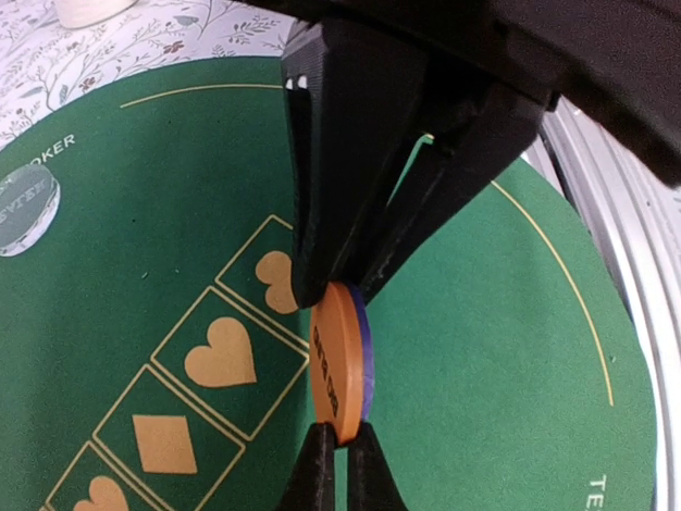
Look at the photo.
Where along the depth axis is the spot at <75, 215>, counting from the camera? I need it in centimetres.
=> 16.7 cm.
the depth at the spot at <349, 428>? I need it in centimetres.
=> 8.1 cm.
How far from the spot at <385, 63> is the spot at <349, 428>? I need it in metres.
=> 0.079 m.
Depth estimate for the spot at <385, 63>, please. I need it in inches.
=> 2.4 in.
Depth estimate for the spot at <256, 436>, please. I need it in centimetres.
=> 13.0 cm.
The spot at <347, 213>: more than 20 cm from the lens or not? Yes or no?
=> No.
